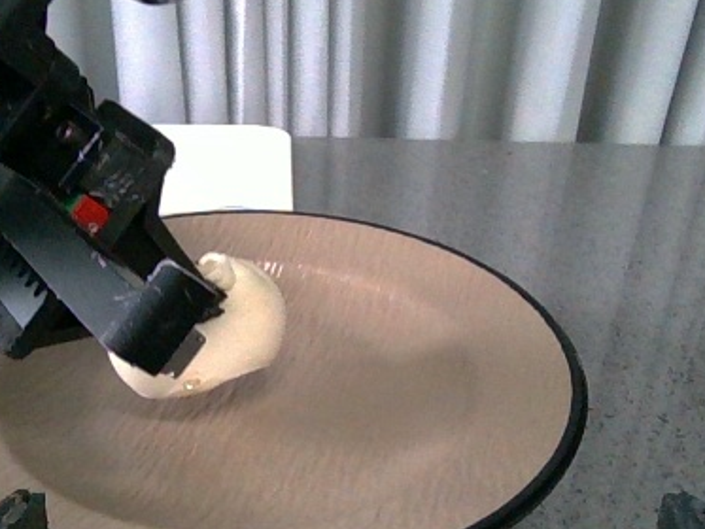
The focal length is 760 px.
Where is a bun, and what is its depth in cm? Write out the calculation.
Location: (231, 327)
Opposite edges: (154, 397), (269, 274)
Size in the image = sqrt((269 - 154)^2 + (397 - 274)^2) = 168 px
Physical size: about 5.5 cm
Depth = focal length * physical size / size in the image = 760 * 5.5 / 168 = 24.9 cm
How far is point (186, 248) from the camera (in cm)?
33.3
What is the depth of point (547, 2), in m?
0.600
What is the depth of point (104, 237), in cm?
19.6
